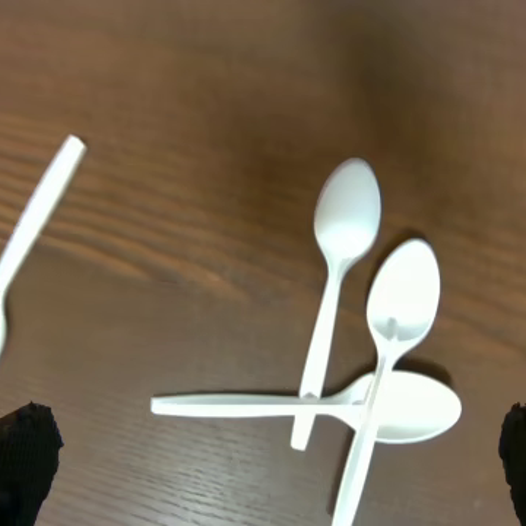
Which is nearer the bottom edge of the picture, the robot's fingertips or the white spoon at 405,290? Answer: the robot's fingertips
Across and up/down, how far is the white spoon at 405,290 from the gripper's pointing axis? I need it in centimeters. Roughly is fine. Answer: 8 cm right, 6 cm down
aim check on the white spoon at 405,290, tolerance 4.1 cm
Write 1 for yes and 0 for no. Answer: 0
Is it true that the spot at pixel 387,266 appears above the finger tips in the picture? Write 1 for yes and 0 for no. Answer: 1
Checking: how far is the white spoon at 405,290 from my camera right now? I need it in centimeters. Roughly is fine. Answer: roughly 27 cm
